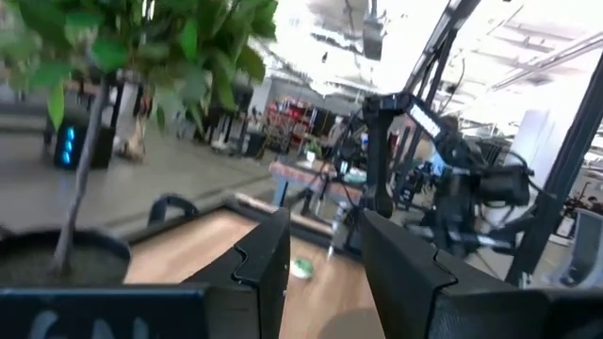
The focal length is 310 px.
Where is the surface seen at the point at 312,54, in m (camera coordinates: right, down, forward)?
(0.145, -2.000, 5.151)

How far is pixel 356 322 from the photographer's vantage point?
499 millimetres

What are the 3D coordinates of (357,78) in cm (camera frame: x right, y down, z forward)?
(91.6, -159.6, 519.1)

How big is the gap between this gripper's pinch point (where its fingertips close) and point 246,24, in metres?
0.216

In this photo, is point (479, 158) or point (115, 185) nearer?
point (479, 158)

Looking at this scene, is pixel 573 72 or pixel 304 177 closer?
pixel 304 177

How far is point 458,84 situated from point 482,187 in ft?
15.164

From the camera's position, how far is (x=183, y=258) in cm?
53.6

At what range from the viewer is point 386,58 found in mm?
4942

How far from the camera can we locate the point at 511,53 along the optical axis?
154.78 inches

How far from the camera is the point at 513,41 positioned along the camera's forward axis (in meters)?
3.740

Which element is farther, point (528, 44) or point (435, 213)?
point (528, 44)

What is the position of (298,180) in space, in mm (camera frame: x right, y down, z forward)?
(-36, 52, 1985)

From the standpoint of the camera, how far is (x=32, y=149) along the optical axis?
3733 millimetres

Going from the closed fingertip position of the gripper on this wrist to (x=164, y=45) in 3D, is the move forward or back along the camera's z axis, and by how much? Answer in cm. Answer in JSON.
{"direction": "forward", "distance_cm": 10.3}

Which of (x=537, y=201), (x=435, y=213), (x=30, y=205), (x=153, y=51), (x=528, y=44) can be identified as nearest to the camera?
(x=153, y=51)

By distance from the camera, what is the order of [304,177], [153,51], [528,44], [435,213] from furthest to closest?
[528,44] → [304,177] → [435,213] → [153,51]

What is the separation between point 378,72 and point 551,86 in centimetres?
237.6

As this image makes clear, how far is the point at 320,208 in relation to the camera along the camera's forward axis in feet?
6.483

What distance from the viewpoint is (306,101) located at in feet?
17.519

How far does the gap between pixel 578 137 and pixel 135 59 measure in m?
0.831

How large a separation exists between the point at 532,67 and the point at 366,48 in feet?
7.408

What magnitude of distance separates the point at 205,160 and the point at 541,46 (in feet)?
16.535

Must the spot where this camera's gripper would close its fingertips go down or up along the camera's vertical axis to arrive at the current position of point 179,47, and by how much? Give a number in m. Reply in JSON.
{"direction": "up", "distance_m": 0.109}

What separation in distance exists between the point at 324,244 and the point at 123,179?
12.020ft

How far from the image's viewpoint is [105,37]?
0.194 m

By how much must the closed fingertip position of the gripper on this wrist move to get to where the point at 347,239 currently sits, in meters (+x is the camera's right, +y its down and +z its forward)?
(0.101, 0.153, 0.670)
